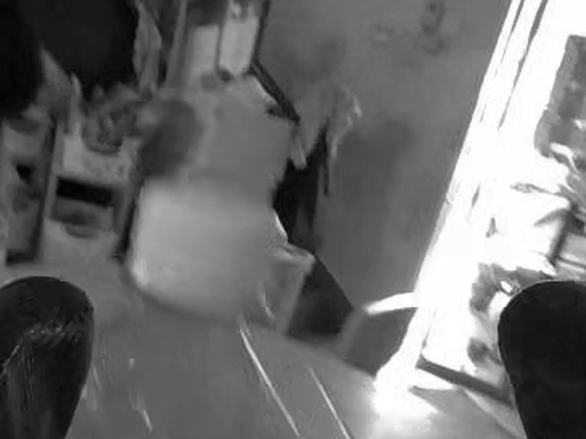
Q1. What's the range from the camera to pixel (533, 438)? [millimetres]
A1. Measured from the camera, pixel (533, 438) is 94 mm away.

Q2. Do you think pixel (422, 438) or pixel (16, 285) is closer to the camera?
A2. Pixel (422, 438) and pixel (16, 285) differ in depth, and the closer of them is pixel (16, 285).

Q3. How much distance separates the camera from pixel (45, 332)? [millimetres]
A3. Relative to the camera, pixel (45, 332) sits at a depth of 80 mm.

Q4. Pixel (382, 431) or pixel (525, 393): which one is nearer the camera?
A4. Of pixel (382, 431) and pixel (525, 393), the camera is closer to pixel (525, 393).

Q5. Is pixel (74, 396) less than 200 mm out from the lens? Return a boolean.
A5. True

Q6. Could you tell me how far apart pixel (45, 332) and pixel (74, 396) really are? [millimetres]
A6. Measured in 3D, the distance from pixel (45, 332) to pixel (74, 396) is 17 mm.

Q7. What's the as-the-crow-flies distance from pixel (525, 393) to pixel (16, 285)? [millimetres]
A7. Going straight from pixel (525, 393) to pixel (16, 285) covers 75 mm.

